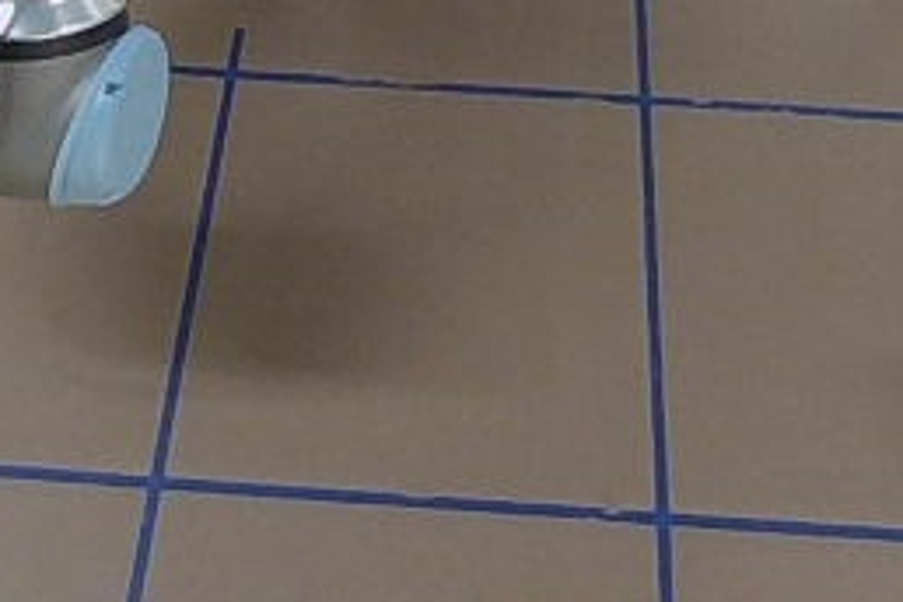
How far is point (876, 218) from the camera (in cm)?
116.4
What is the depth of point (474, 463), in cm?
103.0
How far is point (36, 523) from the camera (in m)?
1.00
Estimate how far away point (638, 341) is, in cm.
109.1
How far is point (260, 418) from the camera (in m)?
1.05
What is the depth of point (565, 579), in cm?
97.8
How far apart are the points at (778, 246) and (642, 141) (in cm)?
15.7
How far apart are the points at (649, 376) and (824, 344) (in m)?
0.15
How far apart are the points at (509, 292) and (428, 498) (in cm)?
19.4
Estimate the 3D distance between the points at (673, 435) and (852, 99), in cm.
39.9
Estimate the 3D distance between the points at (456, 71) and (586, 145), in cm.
14.7
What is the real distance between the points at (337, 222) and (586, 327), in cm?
23.8
